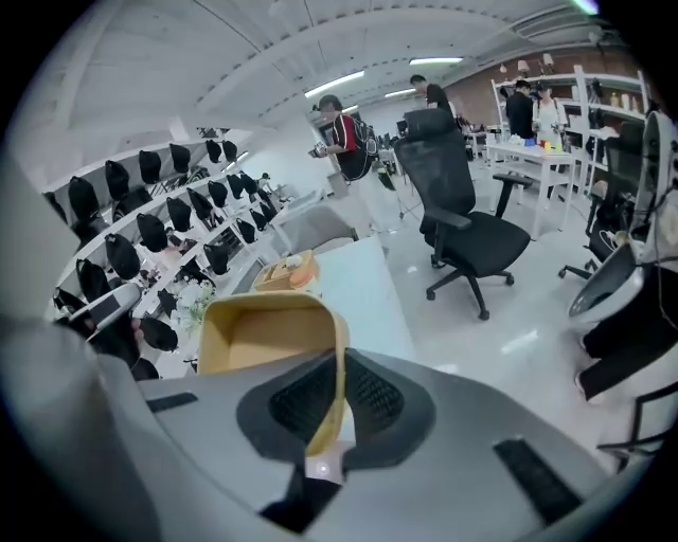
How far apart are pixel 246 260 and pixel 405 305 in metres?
1.479

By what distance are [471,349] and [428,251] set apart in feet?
3.268

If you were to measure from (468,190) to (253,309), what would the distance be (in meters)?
1.272

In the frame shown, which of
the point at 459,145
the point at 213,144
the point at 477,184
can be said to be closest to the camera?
the point at 459,145

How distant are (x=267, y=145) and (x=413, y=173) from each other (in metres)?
5.568

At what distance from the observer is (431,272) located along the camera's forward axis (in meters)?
1.277

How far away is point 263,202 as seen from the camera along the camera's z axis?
1762 millimetres

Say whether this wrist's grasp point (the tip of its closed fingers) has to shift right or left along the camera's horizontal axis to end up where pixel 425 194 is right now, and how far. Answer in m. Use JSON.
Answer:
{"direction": "right", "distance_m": 0.494}

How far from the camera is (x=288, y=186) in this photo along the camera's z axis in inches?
195.22

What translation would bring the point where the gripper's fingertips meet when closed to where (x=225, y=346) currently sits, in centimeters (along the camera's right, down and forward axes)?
(-12.8, 3.4, 4.3)

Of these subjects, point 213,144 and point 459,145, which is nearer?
point 459,145

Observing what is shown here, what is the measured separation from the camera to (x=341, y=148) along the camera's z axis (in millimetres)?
1320

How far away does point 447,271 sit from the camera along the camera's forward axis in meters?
1.206

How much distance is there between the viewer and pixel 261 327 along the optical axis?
0.153 meters

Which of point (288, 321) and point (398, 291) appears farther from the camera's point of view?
point (398, 291)

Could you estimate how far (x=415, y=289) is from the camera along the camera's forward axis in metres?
1.218

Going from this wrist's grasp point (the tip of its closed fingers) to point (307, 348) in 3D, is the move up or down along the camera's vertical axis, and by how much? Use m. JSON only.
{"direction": "down", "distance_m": 0.020}

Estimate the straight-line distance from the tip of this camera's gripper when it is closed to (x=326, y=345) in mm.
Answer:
36

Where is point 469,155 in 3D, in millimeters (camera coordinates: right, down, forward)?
(3319, -3030, 2972)

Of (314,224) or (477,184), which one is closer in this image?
(314,224)

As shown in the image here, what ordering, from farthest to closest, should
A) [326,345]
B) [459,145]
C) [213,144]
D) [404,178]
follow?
[404,178] → [213,144] → [459,145] → [326,345]

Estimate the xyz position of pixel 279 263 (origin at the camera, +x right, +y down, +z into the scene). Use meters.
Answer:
(-0.298, -0.037, 0.720)

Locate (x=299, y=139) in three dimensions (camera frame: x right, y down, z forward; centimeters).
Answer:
(-138.4, -420.4, 417.2)

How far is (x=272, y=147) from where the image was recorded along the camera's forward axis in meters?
4.170

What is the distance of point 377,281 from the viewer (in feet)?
1.691

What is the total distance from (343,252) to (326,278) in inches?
6.64

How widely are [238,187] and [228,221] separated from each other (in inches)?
16.38
